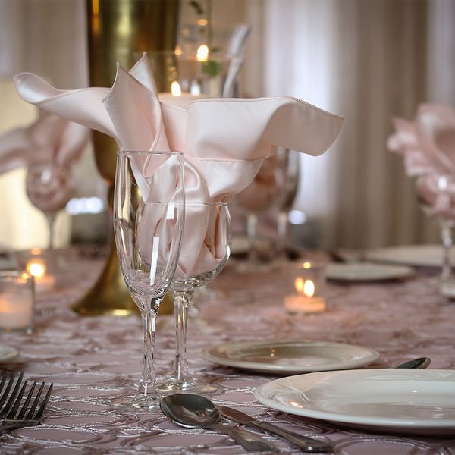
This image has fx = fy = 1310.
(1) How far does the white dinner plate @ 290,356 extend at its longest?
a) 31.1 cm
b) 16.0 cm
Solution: b)
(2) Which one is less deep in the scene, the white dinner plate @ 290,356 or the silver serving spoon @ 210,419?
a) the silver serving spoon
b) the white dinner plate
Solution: a)
